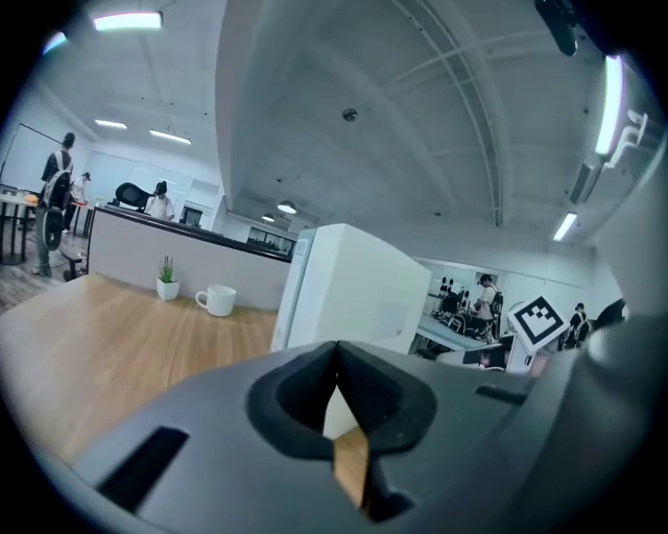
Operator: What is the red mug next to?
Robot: The mug is white, not red; it's next to a small potted plant.
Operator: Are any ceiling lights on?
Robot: Yes, several are lit.
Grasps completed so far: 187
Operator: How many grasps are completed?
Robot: 187 grasps.
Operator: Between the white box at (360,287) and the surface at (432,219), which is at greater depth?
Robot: the surface at (432,219)
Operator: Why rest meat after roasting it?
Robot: Resting lets the juices settle back into the meat, so less runs out when it's cut.
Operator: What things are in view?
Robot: A wooden desk with a potted plant and a mug, a large white box-like object, a black-and-white marker, ceiling lights, several people and a gripper.
